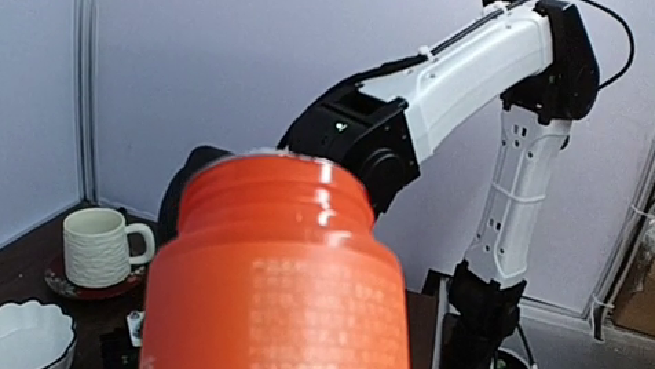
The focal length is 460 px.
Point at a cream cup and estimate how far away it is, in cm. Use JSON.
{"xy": [97, 247], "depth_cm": 60.1}
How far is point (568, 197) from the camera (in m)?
0.620
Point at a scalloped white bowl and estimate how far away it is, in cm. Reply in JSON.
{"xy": [19, 344], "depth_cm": 50.5}
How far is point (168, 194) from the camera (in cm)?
30.3
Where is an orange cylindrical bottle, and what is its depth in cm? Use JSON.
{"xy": [274, 365], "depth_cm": 6.4}
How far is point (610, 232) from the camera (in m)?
0.609
